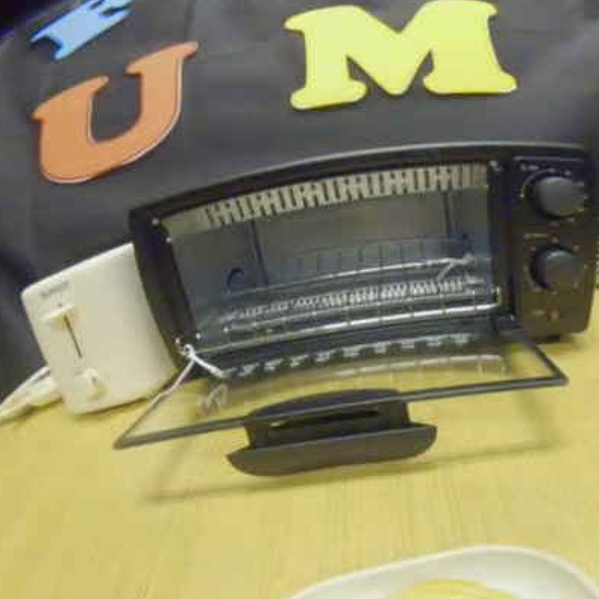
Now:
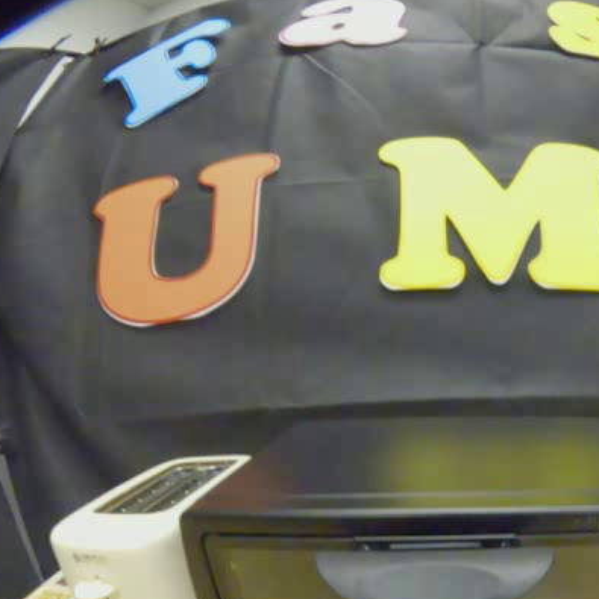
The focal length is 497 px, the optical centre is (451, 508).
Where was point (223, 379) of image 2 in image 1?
hidden
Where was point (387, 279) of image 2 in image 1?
[297, 102]
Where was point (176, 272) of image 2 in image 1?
[111, 135]
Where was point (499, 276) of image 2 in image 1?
[397, 89]
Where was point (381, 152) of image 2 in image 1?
[287, 23]
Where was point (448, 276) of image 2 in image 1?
[350, 93]
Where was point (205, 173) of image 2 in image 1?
[131, 67]
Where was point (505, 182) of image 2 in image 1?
[399, 29]
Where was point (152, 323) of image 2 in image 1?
[91, 176]
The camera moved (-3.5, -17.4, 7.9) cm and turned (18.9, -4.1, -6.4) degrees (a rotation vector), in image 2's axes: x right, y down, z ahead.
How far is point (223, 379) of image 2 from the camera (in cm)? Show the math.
In image 1: hidden, so can't triangulate
Depth ≈ 60.5 cm
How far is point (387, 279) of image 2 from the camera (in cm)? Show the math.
In image 1: (297, 102)
Lens distortion: too large to triangulate
Depth ≈ 58.8 cm
